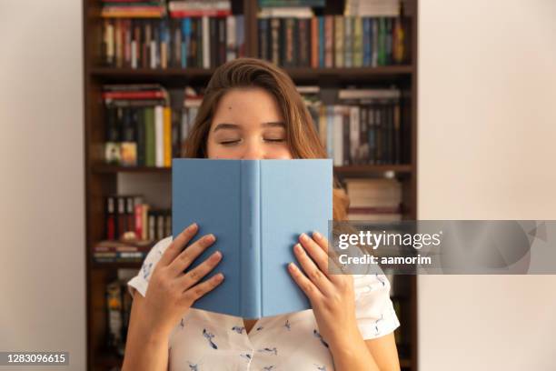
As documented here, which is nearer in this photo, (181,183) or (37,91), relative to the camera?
(181,183)

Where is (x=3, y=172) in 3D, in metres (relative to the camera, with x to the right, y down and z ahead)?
(-1.14, -0.05, 2.08)

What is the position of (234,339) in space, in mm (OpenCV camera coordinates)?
(-84, 300, 970)

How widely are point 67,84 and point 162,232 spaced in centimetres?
75

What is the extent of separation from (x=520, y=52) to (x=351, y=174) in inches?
32.7

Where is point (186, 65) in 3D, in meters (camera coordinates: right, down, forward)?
(-0.33, -0.44, 1.82)

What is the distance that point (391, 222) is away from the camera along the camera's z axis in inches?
72.4

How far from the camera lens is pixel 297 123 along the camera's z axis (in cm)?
97

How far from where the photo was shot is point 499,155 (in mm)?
1992

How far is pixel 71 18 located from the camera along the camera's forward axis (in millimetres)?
2039

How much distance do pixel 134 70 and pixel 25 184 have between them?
0.74 meters

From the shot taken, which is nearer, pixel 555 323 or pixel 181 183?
pixel 181 183

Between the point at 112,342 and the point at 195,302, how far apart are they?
126 centimetres

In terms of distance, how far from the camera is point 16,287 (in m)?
2.09

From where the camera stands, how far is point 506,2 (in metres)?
2.00

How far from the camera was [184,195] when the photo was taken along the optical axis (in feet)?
2.68

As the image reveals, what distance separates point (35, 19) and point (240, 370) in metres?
1.78

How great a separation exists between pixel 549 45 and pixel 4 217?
2324mm

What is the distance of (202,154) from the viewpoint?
1107 millimetres

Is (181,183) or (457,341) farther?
(457,341)

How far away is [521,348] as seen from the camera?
6.72 ft
